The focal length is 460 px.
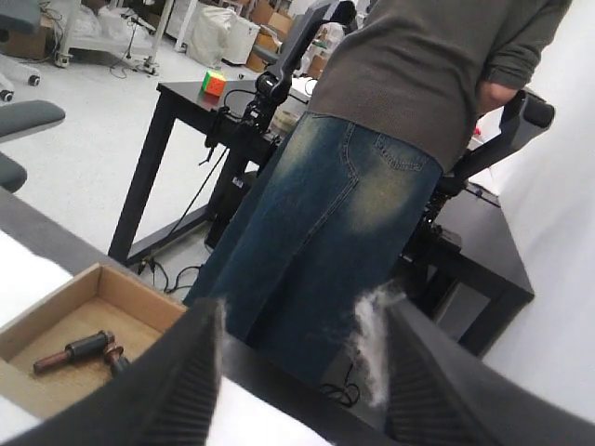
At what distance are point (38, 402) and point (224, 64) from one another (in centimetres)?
525.1

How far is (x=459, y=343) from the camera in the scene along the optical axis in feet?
4.264

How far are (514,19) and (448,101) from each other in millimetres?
197

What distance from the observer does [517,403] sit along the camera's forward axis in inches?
2.75

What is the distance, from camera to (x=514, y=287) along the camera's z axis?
3.912ft

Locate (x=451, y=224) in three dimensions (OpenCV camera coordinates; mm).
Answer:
(470, 69, 1398)

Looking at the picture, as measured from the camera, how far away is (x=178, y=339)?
0.092 meters

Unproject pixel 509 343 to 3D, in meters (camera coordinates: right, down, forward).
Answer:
(0.536, 0.358, 1.162)

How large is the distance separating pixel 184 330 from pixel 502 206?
203.8 cm

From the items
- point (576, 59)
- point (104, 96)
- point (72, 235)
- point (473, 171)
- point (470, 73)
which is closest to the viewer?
point (72, 235)

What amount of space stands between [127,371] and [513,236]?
1.685m

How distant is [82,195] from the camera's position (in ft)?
6.525

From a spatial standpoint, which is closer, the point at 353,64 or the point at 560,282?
the point at 353,64

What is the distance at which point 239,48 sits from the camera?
17.373 feet

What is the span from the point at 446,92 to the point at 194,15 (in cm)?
455.1

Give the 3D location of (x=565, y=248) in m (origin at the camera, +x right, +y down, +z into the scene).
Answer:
(0.664, 0.116, 1.140)

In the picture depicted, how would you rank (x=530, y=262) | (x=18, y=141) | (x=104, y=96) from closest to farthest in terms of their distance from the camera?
(x=530, y=262) < (x=18, y=141) < (x=104, y=96)

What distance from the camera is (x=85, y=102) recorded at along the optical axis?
113.23 inches

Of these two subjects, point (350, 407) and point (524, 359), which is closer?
point (524, 359)

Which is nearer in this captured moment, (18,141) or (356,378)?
(356,378)

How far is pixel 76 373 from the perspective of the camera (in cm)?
42.8

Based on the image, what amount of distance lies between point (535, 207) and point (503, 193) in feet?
1.730

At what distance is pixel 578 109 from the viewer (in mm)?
1626
